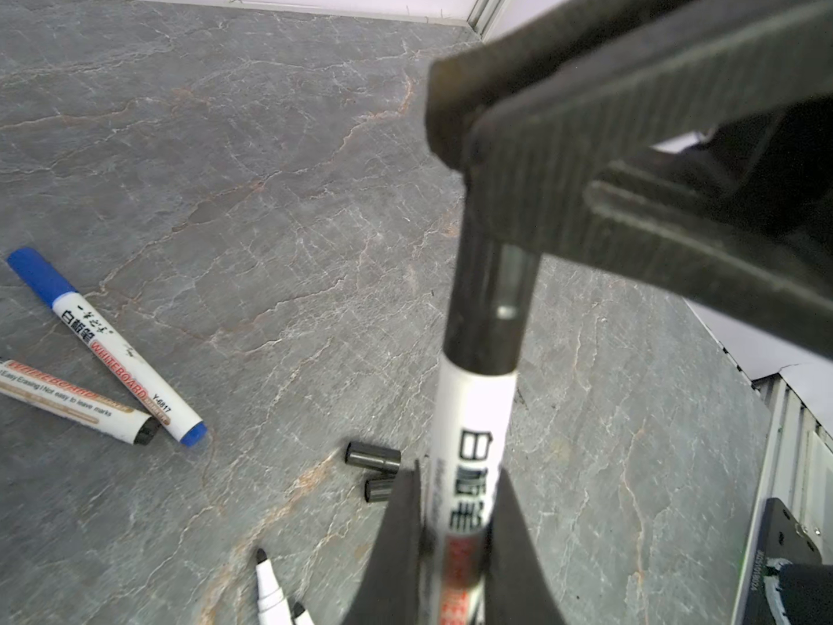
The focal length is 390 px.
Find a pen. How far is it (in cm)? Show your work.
Location: (164, 403)
Edge pixels: (17, 250), (199, 439)
Size in the image = √((199 − 17)² + (439 − 250)²) = 262 px
Actual size ≈ 14.0 cm
Depth = focal length × actual size ÷ size in the image = 390 × 14.0 ÷ 262 = 20.8 cm
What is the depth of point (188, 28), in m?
0.362
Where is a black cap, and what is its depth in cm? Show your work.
Location: (369, 456)
Edge pixels: (345, 451), (400, 463)
Size in the image = √((400 − 345)² + (463 − 451)²) = 56 px
Actual size ≈ 3.6 cm
Depth = focal length × actual size ÷ size in the image = 390 × 3.6 ÷ 56 = 25.1 cm
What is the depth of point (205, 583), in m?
0.195
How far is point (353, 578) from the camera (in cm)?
22.4
